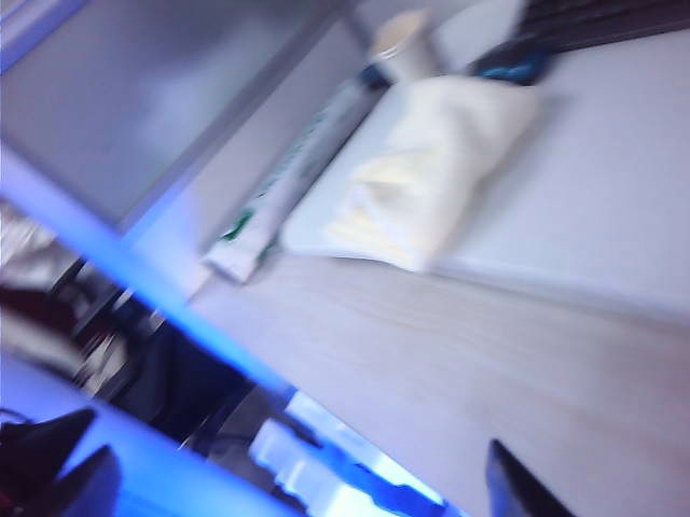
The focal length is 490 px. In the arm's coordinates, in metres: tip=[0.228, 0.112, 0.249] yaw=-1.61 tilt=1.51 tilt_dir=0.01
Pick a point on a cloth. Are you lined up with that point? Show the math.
Cloth: at (432, 173)
Going straight down, the gripper lands: below the image
Offset right in the image ≈ -0.001 m
Offset up in the image ≈ 0.330 m
Image right, in the arm's axes = (cos(yaw), sin(yaw)) = (cos(-1.61), sin(-1.61)) = (-0.039, -0.999)
Image up, in the arm's axes = (-sin(yaw), cos(yaw)) = (0.999, -0.039)
Move = offset right · image right + offset up · image up = -0.001 · (-0.039, -0.999) + 0.330 · (0.999, -0.039) = (0.330, -0.012) m
New position = tip + move = (0.228, 0.112) + (0.330, -0.012) = (0.558, 0.100) m
Length of the move = √(0.330² + (-0.012)²) = 0.330 m
Lined up (within 0.02 m)? 0.330 ≥ 0.02, so no
